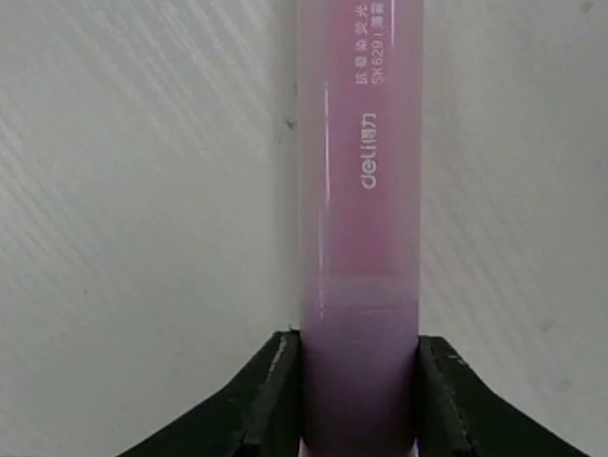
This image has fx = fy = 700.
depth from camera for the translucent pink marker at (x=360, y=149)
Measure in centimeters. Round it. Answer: 13
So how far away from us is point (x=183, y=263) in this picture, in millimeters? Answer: 162
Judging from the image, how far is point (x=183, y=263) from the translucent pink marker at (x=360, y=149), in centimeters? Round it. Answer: 6
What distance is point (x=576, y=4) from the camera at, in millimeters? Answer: 155
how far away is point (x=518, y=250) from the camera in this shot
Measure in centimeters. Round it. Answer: 17
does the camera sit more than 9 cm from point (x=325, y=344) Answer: yes
